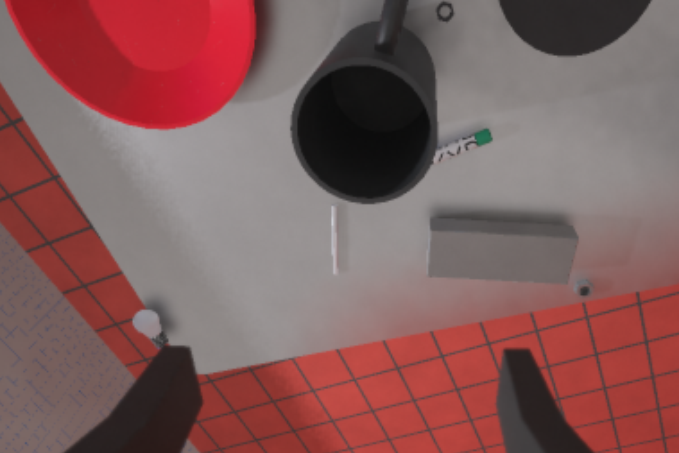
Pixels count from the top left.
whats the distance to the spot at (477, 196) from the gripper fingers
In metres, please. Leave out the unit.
0.296

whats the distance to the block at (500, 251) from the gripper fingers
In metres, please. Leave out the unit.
0.292

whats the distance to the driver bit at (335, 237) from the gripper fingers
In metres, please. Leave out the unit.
0.303

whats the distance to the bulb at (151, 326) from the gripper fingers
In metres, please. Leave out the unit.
0.384

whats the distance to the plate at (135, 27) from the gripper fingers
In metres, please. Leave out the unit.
0.321

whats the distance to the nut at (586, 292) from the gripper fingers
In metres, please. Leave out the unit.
0.350

